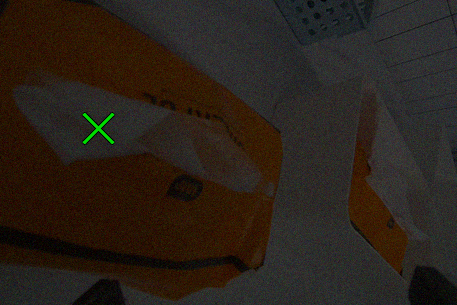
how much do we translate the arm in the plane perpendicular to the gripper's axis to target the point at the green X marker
1.9 in left and 1.8 in up to line up with the point at the green X marker.
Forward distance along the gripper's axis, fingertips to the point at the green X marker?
0.7 in ahead.
